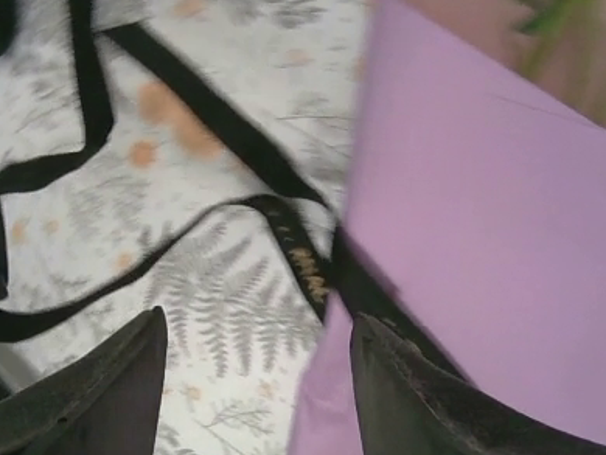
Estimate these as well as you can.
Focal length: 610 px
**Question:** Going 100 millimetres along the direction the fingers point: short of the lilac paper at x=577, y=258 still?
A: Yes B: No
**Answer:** B: No

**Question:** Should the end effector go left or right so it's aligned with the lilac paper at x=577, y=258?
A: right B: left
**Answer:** A: right

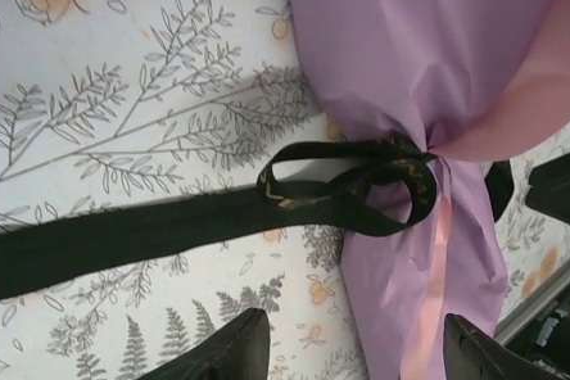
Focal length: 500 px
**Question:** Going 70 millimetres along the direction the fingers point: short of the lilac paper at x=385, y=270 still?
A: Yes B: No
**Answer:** A: Yes

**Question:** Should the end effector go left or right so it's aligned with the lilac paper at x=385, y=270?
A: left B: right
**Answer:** B: right

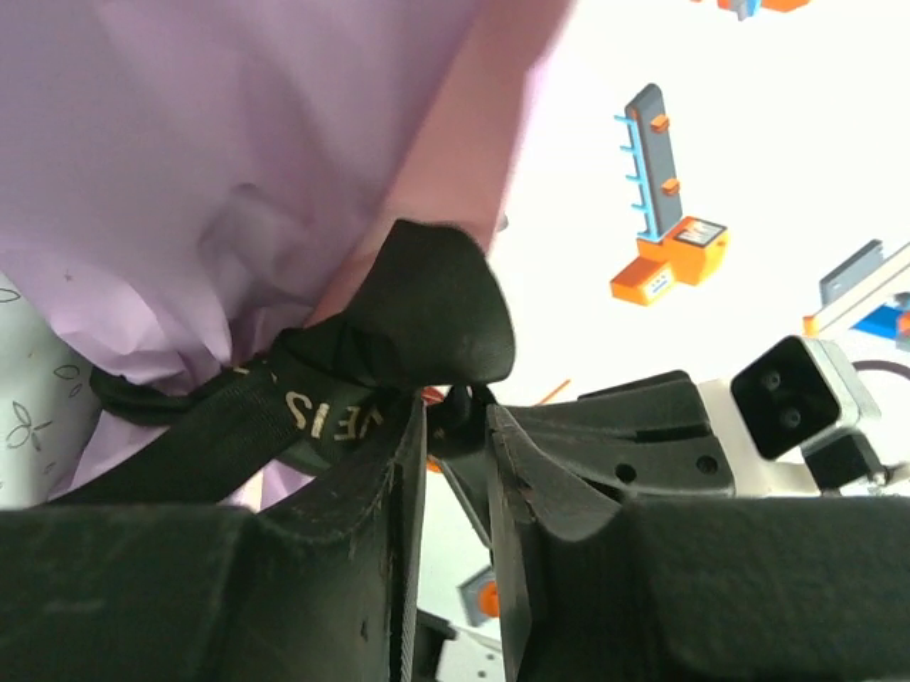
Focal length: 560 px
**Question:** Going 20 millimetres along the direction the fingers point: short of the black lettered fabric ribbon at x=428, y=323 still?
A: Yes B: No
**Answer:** B: No

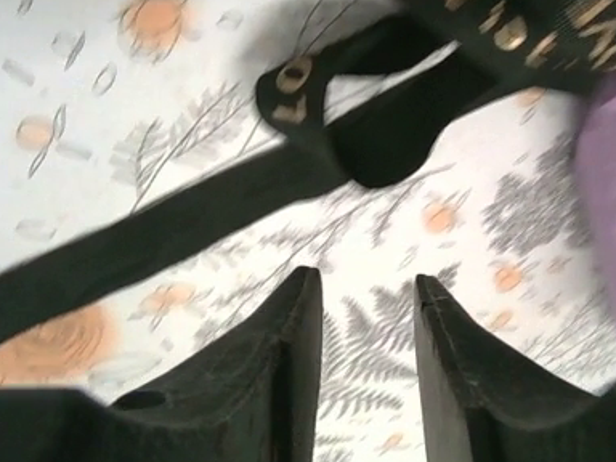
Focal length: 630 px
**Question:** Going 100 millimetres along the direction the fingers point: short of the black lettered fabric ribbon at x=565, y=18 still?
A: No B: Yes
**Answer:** A: No

